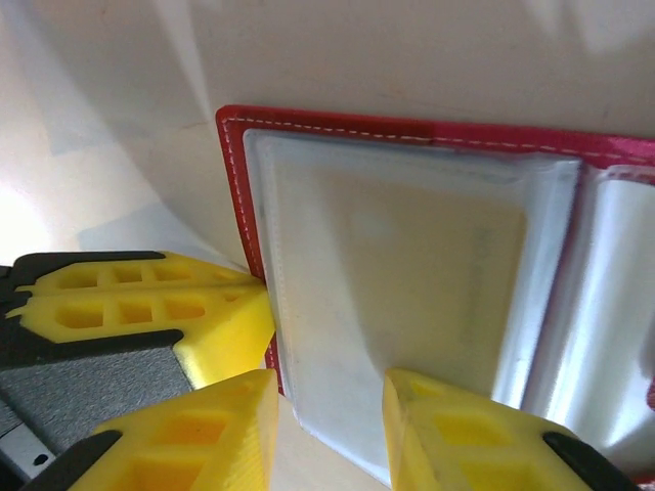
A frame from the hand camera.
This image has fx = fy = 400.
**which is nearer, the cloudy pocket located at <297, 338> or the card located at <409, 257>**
Pretty sure it's the card.

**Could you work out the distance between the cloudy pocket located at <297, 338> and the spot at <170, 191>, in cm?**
Close to 7.4 cm.

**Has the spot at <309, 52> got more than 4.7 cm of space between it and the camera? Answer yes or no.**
Yes.

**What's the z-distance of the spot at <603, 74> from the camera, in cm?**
5.6 cm.

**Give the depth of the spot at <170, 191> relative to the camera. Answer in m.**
Estimated at 0.144 m.

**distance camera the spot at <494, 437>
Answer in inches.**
Maybe 2.7 in.

